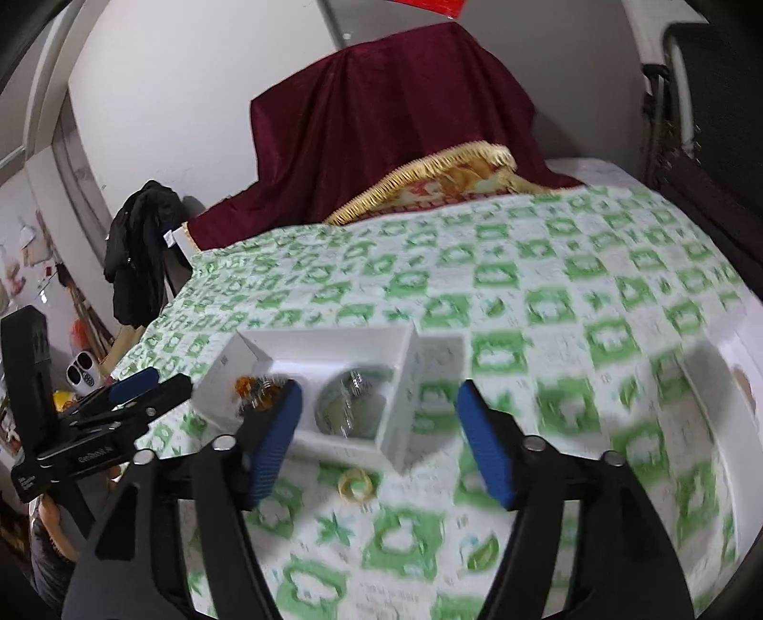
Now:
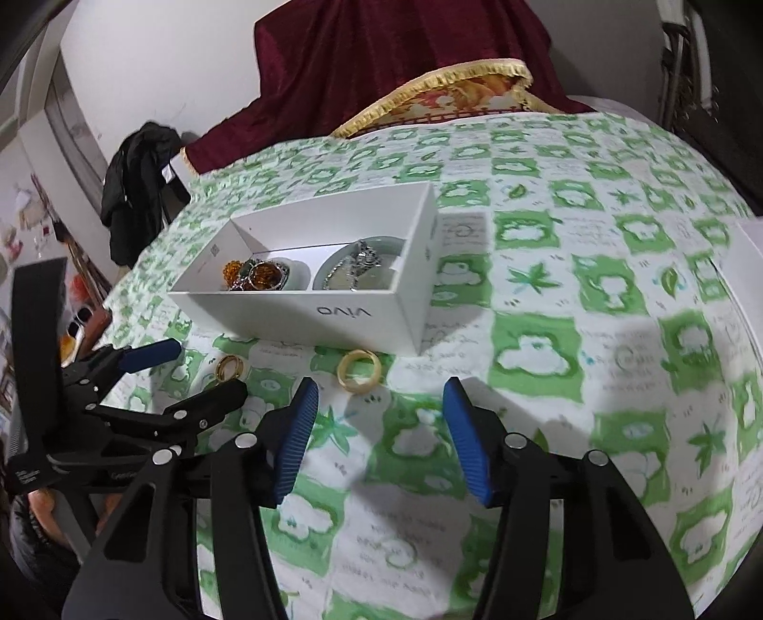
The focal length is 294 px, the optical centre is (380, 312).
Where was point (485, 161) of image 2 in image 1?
[468, 269]
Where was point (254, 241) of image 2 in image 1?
[259, 350]
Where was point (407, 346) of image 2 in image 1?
[392, 472]
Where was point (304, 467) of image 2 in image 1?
[316, 555]
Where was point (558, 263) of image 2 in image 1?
[523, 391]
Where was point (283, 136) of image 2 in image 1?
[280, 223]
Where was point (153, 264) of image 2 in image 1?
[160, 344]
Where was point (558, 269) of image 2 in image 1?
[522, 397]
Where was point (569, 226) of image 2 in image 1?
[539, 347]
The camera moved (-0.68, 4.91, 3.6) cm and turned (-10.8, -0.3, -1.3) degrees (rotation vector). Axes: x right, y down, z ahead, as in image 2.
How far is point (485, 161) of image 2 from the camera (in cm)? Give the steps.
Same point in image 1: (468, 269)
Lens distortion: too large to triangulate
Depth by eye ≈ 24.4 cm
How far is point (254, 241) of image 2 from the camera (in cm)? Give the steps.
Same point in image 1: (259, 350)
Lens distortion: too large to triangulate
Depth by eye ≈ 24.8 cm
